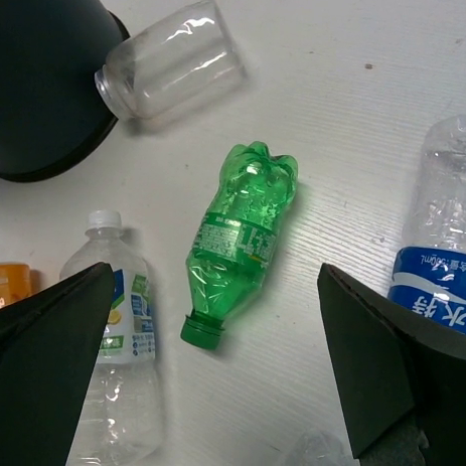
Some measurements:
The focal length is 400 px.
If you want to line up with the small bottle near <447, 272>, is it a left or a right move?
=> From what I can see, right.
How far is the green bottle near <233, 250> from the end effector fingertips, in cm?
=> Approximately 13.3 centimetres.
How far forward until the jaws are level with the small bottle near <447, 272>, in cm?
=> Estimated 4.6 centimetres.
